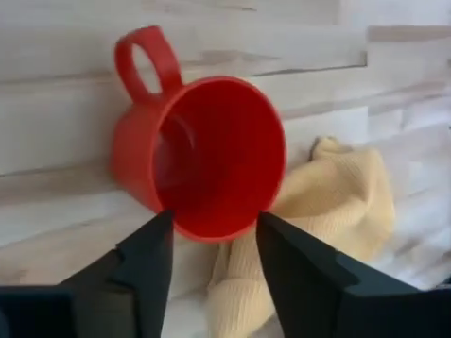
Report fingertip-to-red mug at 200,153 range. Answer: approx. 0.141 m
